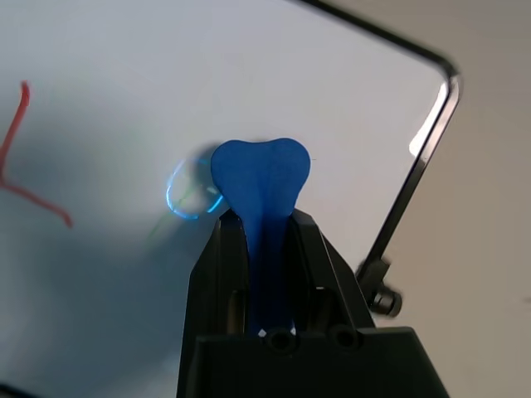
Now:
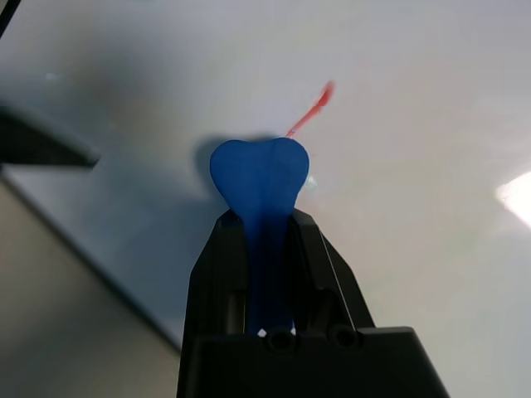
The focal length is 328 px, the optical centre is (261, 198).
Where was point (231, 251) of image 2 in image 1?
on the gripper
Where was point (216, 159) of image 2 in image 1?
on the gripper
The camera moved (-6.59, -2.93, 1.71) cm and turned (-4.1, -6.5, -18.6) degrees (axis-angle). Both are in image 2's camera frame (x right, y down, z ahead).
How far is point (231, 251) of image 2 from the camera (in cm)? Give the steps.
Match in image 1: it moves with the camera, so can't triangulate
Depth by eye ≈ 9.7 cm
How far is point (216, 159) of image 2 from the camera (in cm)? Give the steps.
Match in image 1: it moves with the camera, so can't triangulate
Depth by eye ≈ 12.1 cm
